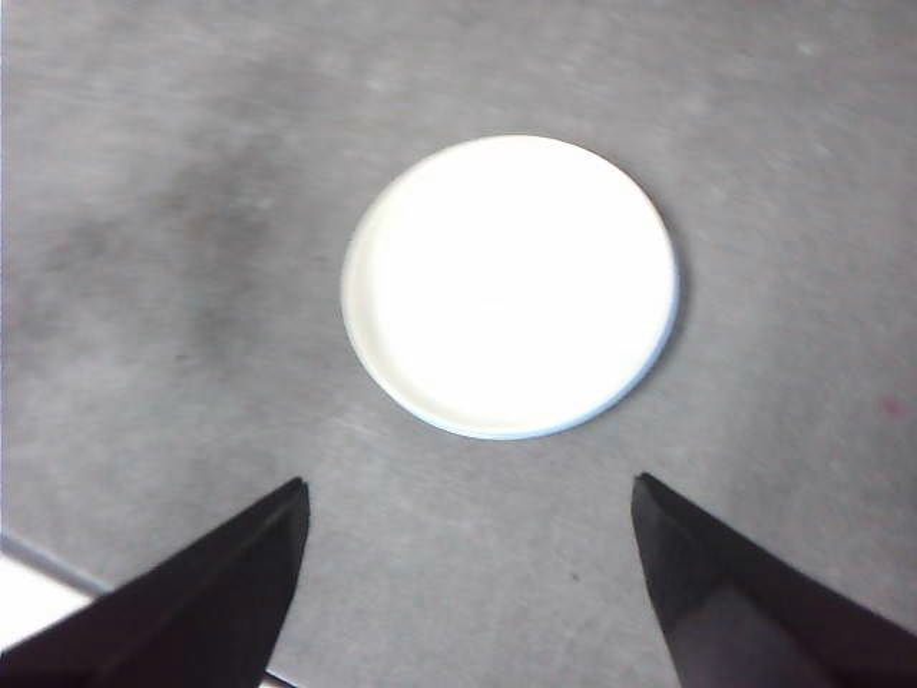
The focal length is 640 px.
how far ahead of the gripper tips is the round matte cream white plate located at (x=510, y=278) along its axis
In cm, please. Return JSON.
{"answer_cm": 31.3}
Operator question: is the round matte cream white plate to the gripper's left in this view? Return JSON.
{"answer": false}
